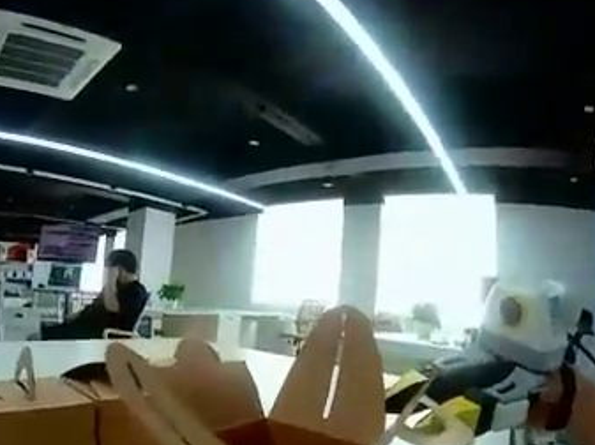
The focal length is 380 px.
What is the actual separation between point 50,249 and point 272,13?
8.489 feet

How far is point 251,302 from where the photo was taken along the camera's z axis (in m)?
5.485

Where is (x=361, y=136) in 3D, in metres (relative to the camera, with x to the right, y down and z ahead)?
(0.679, -0.930, 3.884)

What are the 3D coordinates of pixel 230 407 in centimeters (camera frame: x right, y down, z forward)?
(-4.4, 12.4, 22.7)

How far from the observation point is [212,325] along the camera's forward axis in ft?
12.574

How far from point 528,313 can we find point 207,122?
3.636 meters

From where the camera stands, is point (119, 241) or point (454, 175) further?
point (119, 241)

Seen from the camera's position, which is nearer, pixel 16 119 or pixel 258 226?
pixel 16 119

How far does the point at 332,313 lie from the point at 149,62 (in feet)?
9.325

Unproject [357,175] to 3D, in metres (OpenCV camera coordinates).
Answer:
(0.799, -0.644, 4.943)

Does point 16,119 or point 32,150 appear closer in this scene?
point 16,119

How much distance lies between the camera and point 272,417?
24.2 centimetres

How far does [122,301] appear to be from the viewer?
89.14 inches

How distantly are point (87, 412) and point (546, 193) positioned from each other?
191.75 inches

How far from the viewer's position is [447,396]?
0.255 metres

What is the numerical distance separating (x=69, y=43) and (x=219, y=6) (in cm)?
93.5

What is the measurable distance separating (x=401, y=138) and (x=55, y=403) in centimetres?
399.5

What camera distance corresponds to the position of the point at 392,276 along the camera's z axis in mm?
4567

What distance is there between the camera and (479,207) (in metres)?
4.288

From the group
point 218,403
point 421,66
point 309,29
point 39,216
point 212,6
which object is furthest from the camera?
point 39,216

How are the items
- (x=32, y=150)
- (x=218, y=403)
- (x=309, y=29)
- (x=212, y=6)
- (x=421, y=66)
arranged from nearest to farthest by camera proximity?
(x=218, y=403)
(x=212, y=6)
(x=309, y=29)
(x=421, y=66)
(x=32, y=150)

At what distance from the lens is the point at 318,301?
501.3cm

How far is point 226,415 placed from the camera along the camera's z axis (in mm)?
222
